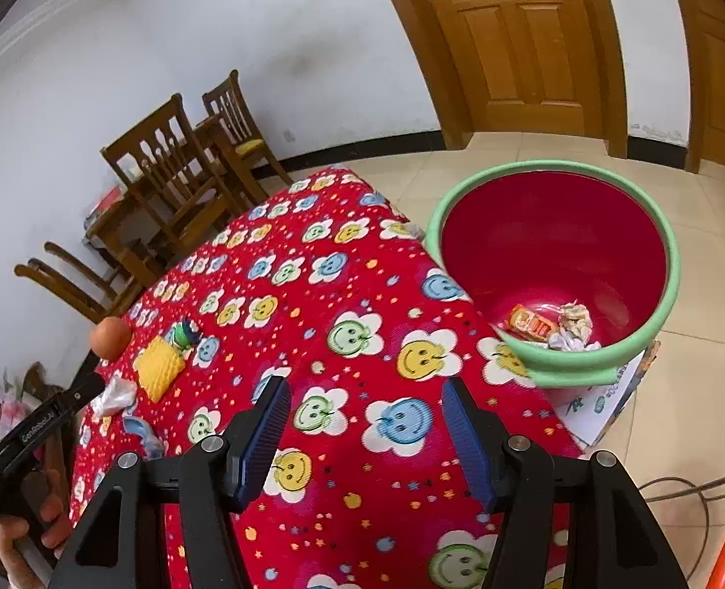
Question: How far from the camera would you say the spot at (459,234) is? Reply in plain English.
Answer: The estimated depth of the spot at (459,234) from the camera is 0.312 metres.

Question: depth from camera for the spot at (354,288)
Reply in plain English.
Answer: Along the camera's viewing axis, the spot at (354,288) is 0.240 metres out.

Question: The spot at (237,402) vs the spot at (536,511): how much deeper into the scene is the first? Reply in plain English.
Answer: The depth gap between the spot at (536,511) and the farther spot at (237,402) is 0.168 metres.

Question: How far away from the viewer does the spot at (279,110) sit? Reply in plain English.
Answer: The spot at (279,110) is at a depth of 1.824 metres.

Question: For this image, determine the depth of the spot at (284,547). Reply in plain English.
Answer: The spot at (284,547) sits 0.128 metres from the camera.

